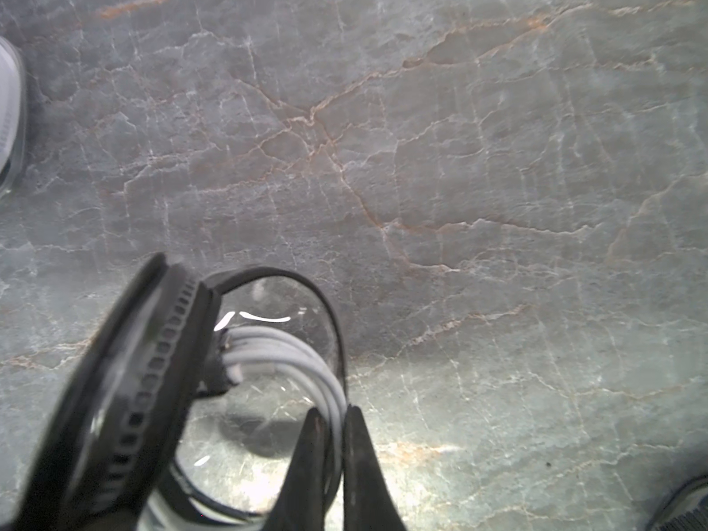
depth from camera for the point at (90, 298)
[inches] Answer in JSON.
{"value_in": 5.8}

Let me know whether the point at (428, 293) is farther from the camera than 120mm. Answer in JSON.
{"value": true}

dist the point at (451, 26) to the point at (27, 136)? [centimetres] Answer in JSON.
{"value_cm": 24.0}

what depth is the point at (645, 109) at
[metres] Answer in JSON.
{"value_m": 0.157}

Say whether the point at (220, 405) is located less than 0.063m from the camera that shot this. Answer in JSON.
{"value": false}

